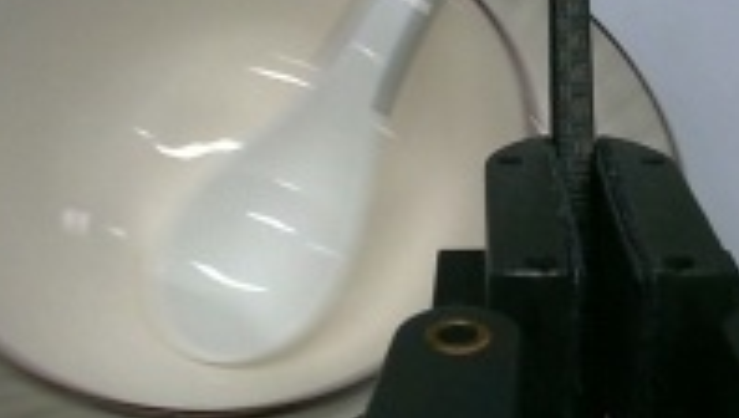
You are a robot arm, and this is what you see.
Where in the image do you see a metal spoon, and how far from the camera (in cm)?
no metal spoon in this image
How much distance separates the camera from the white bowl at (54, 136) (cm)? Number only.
17.5
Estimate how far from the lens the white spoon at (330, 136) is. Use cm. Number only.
18.3
